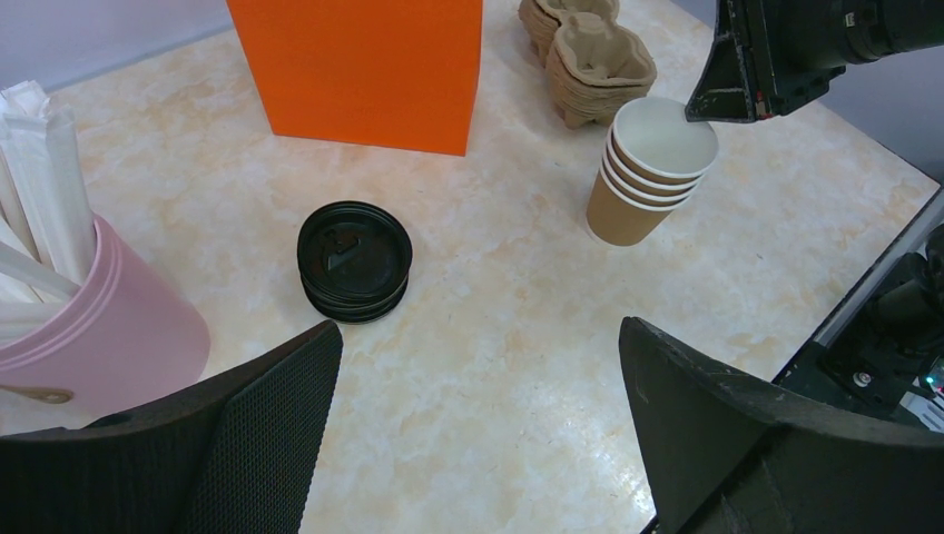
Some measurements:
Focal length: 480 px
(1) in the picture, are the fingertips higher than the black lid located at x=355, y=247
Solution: no
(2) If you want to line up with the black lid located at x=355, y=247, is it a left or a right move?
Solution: left
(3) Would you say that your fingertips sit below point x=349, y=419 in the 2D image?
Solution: no
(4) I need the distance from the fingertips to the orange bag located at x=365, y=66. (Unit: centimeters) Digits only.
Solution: 36.5
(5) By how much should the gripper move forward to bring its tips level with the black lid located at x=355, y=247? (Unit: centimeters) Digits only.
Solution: 19.5
